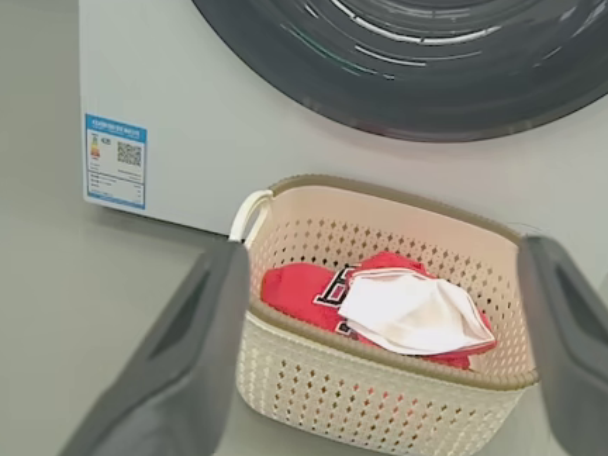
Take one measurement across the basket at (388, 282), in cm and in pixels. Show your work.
Physical size: about 23.9 cm
Edges: (352, 443), (409, 195)
Size in the image = sqrt((409 - 352)^2 + (443 - 195)^2) = 254 px
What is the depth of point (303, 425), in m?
0.56
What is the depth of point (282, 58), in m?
0.59
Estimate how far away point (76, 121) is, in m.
0.88
